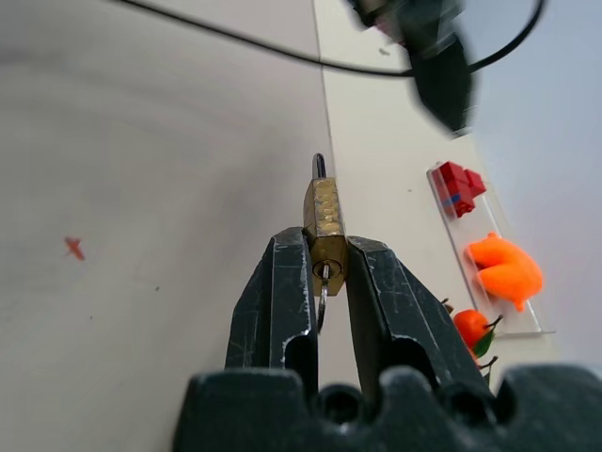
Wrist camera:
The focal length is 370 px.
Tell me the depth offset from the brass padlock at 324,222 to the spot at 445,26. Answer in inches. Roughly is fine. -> 3
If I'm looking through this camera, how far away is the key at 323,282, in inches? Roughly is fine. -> 4
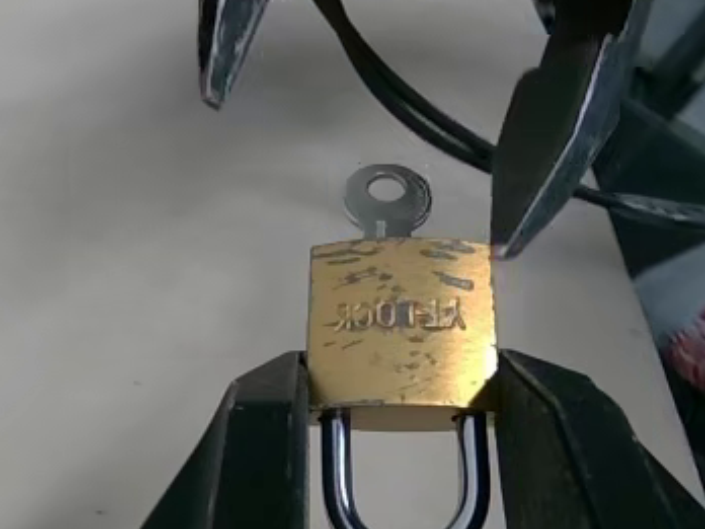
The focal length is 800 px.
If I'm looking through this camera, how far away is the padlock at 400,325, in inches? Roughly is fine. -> 4
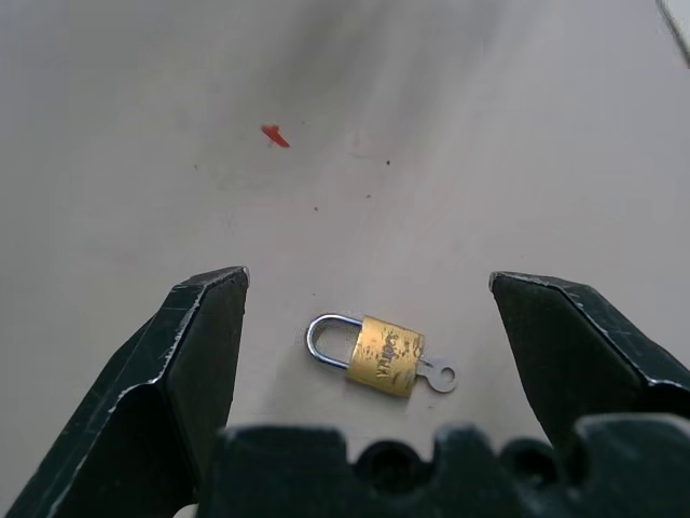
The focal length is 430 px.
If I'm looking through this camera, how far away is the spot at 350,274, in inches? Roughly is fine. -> 6
